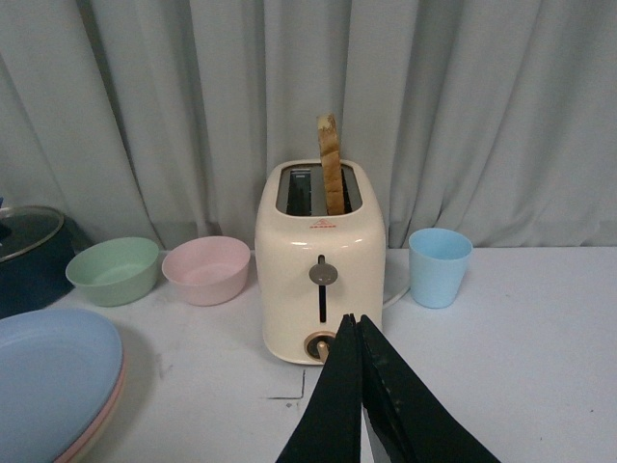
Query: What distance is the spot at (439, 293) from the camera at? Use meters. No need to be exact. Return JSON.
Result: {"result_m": 0.48}
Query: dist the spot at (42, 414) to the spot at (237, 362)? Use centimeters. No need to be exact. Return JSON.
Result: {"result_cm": 19}
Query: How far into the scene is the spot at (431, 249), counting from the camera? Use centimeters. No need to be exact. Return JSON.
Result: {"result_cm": 51}
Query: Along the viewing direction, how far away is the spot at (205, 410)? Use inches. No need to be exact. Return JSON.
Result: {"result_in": 15}
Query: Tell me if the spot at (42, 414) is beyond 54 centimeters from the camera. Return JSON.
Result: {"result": false}
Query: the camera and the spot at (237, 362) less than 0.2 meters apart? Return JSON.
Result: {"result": false}
